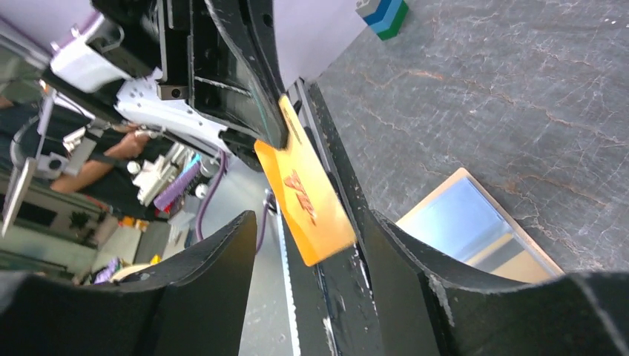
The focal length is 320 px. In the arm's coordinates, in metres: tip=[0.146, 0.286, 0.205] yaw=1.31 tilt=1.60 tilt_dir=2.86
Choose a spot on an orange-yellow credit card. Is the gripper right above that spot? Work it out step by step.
Orange-yellow credit card: pixel (311, 207)
Spot straight below the gripper: (343, 234)
Offset right in the image ≈ -0.009 m
Offset up in the image ≈ 0.015 m
Image right, in the arm's axes = (cos(yaw), sin(yaw)) = (cos(1.31), sin(1.31)) = (0.258, 0.966)
Image up, in the arm's axes = (-sin(yaw), cos(yaw)) = (-0.966, 0.258)
Move = offset right · image right + offset up · image up = -0.009 · (0.258, 0.966) + 0.015 · (-0.966, 0.258) = (-0.017, -0.005) m
New position = tip + move = (0.146, 0.286) + (-0.017, -0.005) = (0.129, 0.281) m
Distance to move = √((-0.017)² + (-0.005)²) = 0.018 m
Lined up (within 0.02 m)? 0.018 < 0.02, so yes
